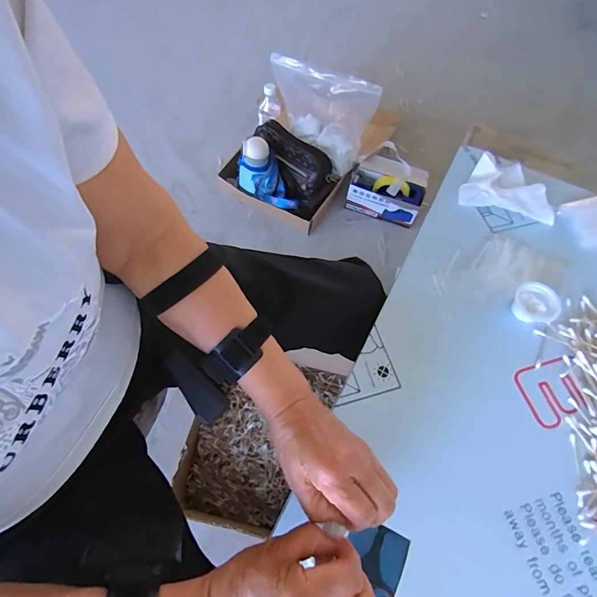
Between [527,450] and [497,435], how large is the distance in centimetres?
3.2

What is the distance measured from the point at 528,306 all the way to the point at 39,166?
0.527 metres

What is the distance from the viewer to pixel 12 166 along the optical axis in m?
0.165

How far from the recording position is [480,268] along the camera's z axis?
20.17 inches

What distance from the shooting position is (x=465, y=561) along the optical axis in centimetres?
37.6

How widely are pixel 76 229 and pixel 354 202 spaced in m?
0.970

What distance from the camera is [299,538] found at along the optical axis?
0.294 m

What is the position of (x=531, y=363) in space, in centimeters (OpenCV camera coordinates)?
(28.6, 8.0, 46.6)

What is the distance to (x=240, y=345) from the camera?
32.5 centimetres

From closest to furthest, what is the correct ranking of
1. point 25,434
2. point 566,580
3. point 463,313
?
point 25,434
point 566,580
point 463,313

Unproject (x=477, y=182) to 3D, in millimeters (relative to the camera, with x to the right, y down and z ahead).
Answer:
(269, -175, 561)

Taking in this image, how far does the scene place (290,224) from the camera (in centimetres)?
109.2

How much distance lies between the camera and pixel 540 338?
0.476 m

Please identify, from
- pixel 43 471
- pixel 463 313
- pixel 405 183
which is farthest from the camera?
pixel 405 183

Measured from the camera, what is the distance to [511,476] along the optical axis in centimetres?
41.4

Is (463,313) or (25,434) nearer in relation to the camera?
(25,434)

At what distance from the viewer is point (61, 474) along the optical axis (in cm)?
29.7

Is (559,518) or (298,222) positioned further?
(298,222)

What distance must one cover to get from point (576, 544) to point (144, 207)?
1.708 feet

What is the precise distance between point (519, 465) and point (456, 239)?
0.302m

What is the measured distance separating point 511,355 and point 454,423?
0.114m

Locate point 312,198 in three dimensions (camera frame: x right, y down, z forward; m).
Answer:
(0.039, -0.287, 1.053)

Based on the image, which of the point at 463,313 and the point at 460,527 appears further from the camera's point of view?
the point at 463,313
